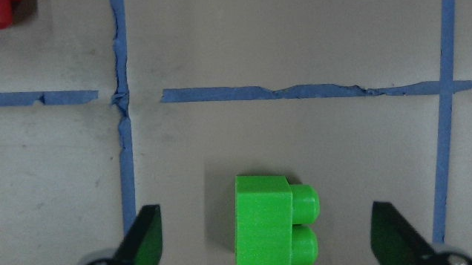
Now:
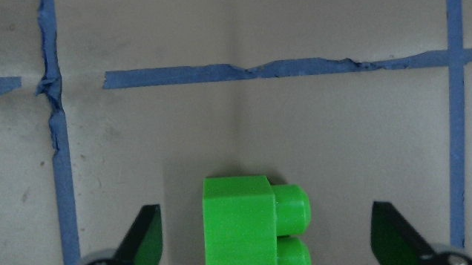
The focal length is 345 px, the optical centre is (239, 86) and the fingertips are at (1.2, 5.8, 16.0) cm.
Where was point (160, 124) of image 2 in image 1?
[204, 131]
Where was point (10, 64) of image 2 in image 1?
[90, 80]
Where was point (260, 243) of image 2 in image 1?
[279, 229]
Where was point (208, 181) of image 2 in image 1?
[238, 178]
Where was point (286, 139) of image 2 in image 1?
[303, 147]
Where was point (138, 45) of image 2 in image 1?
[189, 69]
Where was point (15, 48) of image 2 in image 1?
[94, 68]
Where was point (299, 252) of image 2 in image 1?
[309, 237]
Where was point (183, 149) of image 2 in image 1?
[221, 152]
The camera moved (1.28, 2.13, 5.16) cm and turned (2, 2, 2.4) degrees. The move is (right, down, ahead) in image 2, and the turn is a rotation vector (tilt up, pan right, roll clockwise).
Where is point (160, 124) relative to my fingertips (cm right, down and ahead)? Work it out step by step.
Same point in image 1: (204, 131)
Lens distortion: small
With the camera's turn undone = (204, 131) rotated by (-2, -2, -2.4) degrees = (194, 145)
Parallax in x = 194 - 160 = 34 px
Pixels from centre = 194 - 239 = -45 px
Depth = (focal length · move right - pixels from centre · move ahead) / parallax = (345 · 1.28 - (-45) · 5.16) / 34 = (441.6 - (-232.2)) / 34 = 673.8 / 34 = 19.8 cm
Right of the camera = (x - centre x) · depth / focal length = (160 - 239) · 19.8 / 345 = -4.5 cm
Down from the camera = (y - centre y) · depth / focal length = (124 - 86) · 19.8 / 345 = 2.2 cm
Offset = (right, down, depth) - fingertips = (-4.5, 2.2, 19.8) - (1.2, 5.8, 16.0) = (-5.7, -3.6, 3.8) cm
Is that point where the fingertips would close? no
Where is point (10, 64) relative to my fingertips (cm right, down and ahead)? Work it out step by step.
Same point in image 1: (90, 80)
Lens distortion: small
With the camera's turn undone = (90, 80) rotated by (-2, -2, -2.4) degrees = (76, 99)
Parallax in x = 76 - 10 = 66 px
Pixels from centre = 76 - 239 = -163 px
Depth = (focal length · move right - pixels from centre · move ahead) / parallax = (345 · 1.28 - (-163) · 5.16) / 66 = (441.6 - (-841.08)) / 66 = 1282.68 / 66 = 19.4 cm
Right of the camera = (x - centre x) · depth / focal length = (10 - 239) · 19.4 / 345 = -12.9 cm
Down from the camera = (y - centre y) · depth / focal length = (64 - 86) · 19.4 / 345 = -1.2 cm
Offset = (right, down, depth) - fingertips = (-12.9, -1.2, 19.4) - (1.2, 5.8, 16.0) = (-14.1, -7.0, 3.4) cm
Is that point where the fingertips would close? no
